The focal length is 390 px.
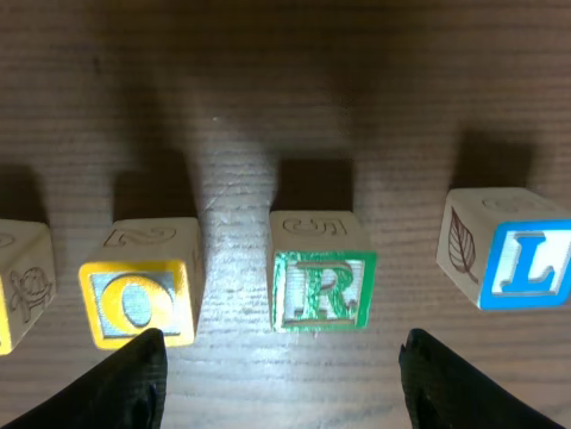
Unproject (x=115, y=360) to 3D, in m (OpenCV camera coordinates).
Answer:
(-0.033, 0.028, 0.074)

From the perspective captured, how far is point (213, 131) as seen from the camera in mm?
123

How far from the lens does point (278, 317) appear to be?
11.5 cm

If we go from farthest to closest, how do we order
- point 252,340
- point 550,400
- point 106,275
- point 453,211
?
point 550,400 → point 252,340 → point 453,211 → point 106,275

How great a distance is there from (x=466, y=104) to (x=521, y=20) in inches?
1.11

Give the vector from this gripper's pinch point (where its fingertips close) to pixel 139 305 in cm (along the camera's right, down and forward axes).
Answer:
(-4.0, -0.8, 1.4)

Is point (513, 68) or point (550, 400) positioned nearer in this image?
point (513, 68)

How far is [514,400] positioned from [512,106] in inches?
3.99

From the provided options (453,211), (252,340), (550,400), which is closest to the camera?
(453,211)

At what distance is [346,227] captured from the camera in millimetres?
124

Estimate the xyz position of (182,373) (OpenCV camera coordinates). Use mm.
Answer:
(-42, 66, 158)

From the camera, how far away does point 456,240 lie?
133mm

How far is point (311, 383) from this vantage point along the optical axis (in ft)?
0.545

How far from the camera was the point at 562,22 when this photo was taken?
120 millimetres

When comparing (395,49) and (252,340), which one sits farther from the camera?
(252,340)

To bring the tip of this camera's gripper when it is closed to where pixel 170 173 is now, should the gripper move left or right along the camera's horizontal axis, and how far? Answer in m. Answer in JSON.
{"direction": "left", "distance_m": 0.036}

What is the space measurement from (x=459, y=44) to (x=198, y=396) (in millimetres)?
165

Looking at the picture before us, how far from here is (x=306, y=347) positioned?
15.8cm

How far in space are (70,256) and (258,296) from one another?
0.069 m

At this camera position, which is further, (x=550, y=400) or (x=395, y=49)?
(x=550, y=400)

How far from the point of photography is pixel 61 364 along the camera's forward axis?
0.151m

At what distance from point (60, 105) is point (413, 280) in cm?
13.7

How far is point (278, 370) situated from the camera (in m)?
0.162

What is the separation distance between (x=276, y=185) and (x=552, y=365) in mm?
154

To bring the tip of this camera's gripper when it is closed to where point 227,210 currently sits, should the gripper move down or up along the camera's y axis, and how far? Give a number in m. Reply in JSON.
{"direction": "up", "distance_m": 0.035}

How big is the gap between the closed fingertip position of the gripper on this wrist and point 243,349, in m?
0.066

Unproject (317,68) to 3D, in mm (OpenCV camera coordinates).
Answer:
(10, -45, 119)
